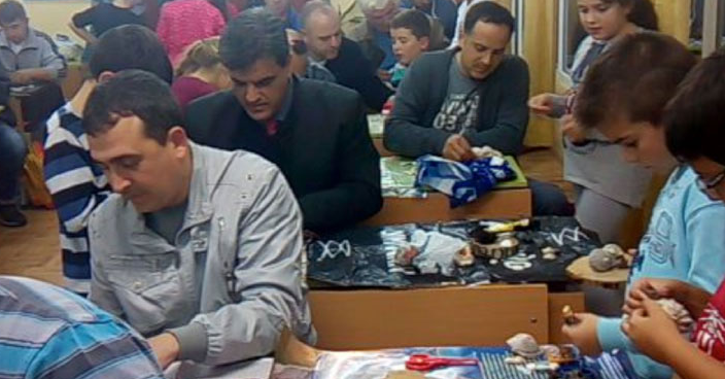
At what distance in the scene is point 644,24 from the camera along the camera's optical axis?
3.31 m

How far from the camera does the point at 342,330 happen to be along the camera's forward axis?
2379 millimetres

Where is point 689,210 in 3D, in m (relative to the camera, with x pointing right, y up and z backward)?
(0.55, -0.04, -1.60)

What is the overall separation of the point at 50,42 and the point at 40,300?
21.8ft

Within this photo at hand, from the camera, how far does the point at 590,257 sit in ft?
7.45

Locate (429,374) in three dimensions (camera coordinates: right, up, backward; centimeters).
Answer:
(12, -34, -173)

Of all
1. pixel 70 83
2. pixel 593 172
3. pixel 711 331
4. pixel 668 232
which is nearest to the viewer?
pixel 711 331

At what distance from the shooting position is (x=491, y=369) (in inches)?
69.2

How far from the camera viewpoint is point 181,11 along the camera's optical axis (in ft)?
19.8

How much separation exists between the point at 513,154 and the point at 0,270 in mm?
2944

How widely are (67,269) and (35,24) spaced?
266 inches

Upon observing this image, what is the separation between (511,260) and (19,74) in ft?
16.8

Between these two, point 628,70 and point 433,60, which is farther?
point 433,60

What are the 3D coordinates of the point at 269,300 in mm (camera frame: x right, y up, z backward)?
(-182, -216, -1836)

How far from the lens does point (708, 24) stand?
3.62 m

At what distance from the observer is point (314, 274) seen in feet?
8.05

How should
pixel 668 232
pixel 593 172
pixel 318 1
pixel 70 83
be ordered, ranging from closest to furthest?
pixel 668 232 → pixel 593 172 → pixel 318 1 → pixel 70 83

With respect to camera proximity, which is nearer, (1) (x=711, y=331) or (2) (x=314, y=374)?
(1) (x=711, y=331)

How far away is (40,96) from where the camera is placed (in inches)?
260

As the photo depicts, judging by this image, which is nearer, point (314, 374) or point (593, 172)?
point (314, 374)

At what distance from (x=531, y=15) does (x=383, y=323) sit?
4.80m

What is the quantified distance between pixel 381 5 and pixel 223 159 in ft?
14.7

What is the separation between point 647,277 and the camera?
1.62 m
